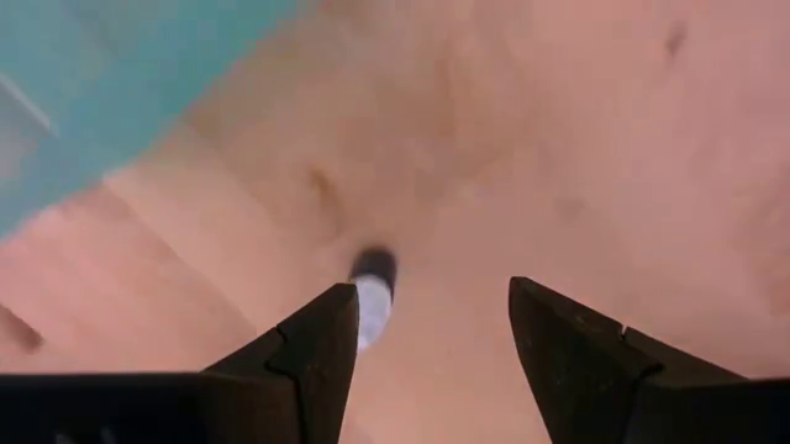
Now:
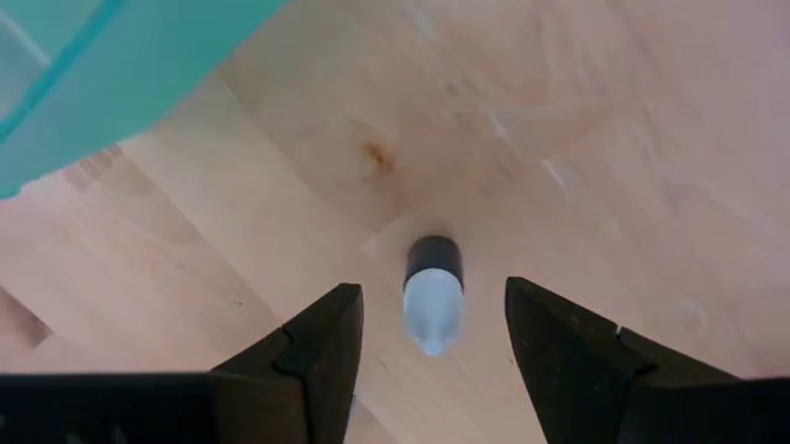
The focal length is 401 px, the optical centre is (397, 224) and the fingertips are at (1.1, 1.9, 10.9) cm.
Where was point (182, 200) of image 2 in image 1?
[158, 223]
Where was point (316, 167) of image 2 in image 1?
[271, 193]
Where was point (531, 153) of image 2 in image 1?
[452, 177]
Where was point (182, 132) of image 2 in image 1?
[156, 166]
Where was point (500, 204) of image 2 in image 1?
[429, 219]
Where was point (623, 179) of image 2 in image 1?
[530, 196]
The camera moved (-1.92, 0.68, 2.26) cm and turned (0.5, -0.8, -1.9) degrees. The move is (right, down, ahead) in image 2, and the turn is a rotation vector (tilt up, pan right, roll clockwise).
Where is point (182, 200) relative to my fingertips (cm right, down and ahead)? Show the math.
Match in image 1: (158, 223)
Lens distortion: small
Corrected for the turn = (158, 223) rotated by (-0.5, 0.8, 1.9) degrees = (166, 219)
Parallax in y = 219 - 200 = 19 px
Pixels from centre = 219 - 224 = -5 px
Depth = (focal length · move down - pixels from centre · move ahead) / parallax = (401 · 0.68 - (-5) · 2.26) / 19 = (272.68 - (-11.3)) / 19 = 283.98 / 19 = 14.9 cm
Right of the camera = (x - centre x) · depth / focal length = (182 - 397) · 14.9 / 401 = -8.0 cm
Down from the camera = (y - centre y) · depth / focal length = (200 - 224) · 14.9 / 401 = -0.9 cm
Offset = (right, down, depth) - fingertips = (-8.0, -0.9, 14.9) - (1.1, 1.9, 10.9) = (-9.1, -2.8, 4.0) cm
Between the fingers? no
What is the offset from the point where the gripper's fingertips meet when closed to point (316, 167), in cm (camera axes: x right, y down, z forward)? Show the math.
Match in image 1: (271, 193)
Lens distortion: small
Corrected for the turn = (271, 193) rotated by (-0.5, 0.8, 1.9) degrees = (278, 193)
Parallax in x = 278 - 316 = -38 px
Pixels from centre = 278 - 397 = -119 px
Depth = (focal length · move right - pixels from centre · move ahead) / parallax = (401 · (-1.92) - (-119) · 2.26) / (-38) = (-769.92 - (-268.94)) / (-38) = -500.98 / (-38) = 13.2 cm
Right of the camera = (x - centre x) · depth / focal length = (316 - 397) · 13.2 / 401 = -2.7 cm
Down from the camera = (y - centre y) · depth / focal length = (167 - 224) · 13.2 / 401 = -1.9 cm
Offset = (right, down, depth) - fingertips = (-2.7, -1.9, 13.2) - (1.1, 1.9, 10.9) = (-3.8, -3.8, 2.3) cm
Between the fingers? no
